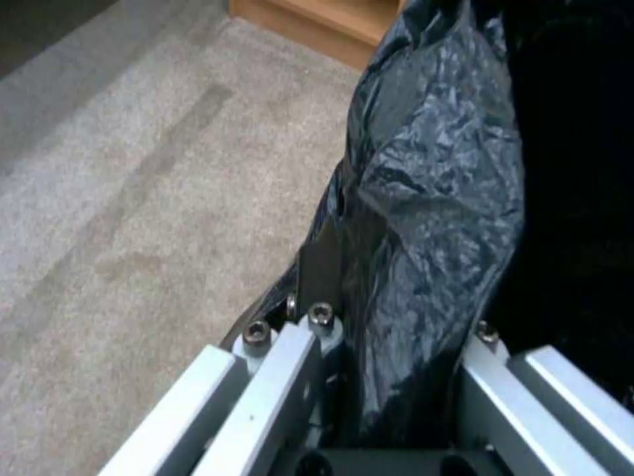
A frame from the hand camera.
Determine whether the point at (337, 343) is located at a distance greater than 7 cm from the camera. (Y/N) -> Y.
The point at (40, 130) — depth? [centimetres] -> 51.9 cm.
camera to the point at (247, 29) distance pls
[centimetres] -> 74.3 cm or so.
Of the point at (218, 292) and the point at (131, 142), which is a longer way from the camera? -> The point at (131, 142) is deeper.
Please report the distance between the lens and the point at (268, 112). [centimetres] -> Its depth is about 61.2 cm.
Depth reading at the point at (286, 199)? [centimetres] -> Somewhere near 51.7 cm.
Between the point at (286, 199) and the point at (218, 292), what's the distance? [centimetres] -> Approximately 15.7 cm.
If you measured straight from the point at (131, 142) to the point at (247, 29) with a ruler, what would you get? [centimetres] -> Just about 35.3 cm.
